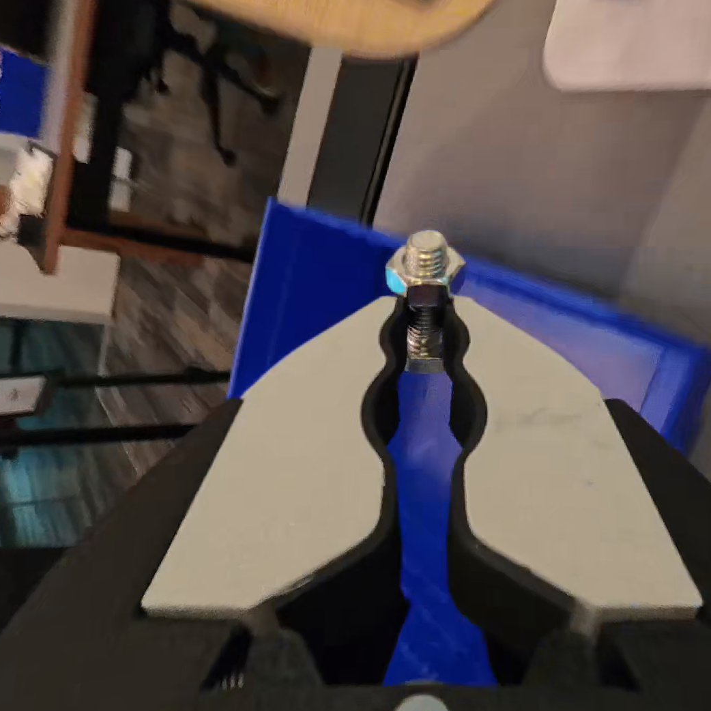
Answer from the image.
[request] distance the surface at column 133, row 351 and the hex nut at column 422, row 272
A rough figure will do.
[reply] 385 centimetres
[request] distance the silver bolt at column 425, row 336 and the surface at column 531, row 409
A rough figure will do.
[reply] 5 centimetres
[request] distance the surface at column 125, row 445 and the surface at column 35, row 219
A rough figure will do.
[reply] 245 centimetres
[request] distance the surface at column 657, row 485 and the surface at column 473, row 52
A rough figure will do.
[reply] 39 centimetres
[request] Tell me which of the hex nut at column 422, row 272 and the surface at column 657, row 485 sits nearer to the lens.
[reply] The surface at column 657, row 485
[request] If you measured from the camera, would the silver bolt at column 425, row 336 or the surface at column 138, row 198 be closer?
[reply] The silver bolt at column 425, row 336
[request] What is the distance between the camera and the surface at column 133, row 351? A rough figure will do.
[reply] 371 centimetres
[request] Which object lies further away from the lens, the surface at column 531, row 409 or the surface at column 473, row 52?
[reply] The surface at column 473, row 52
